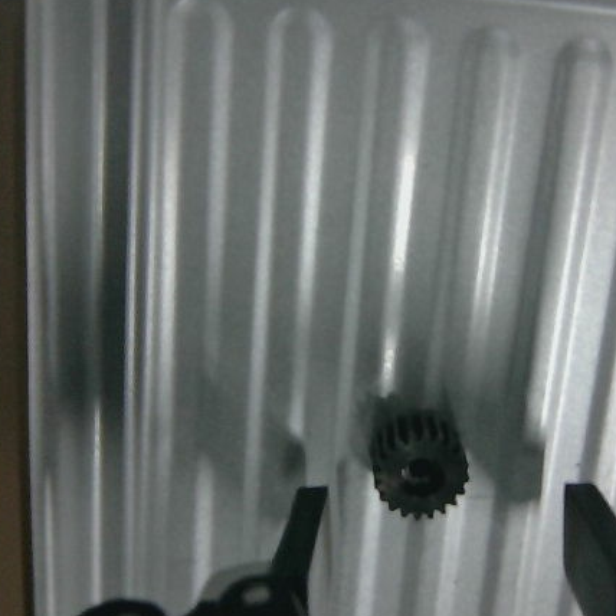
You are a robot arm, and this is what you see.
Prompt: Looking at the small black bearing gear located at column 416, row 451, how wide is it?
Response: roughly 0.021 m

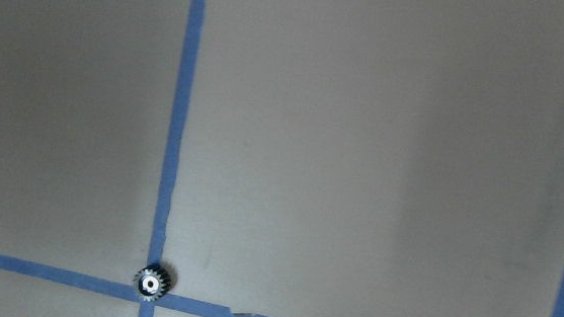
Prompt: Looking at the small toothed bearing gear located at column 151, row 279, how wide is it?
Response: roughly 0.022 m

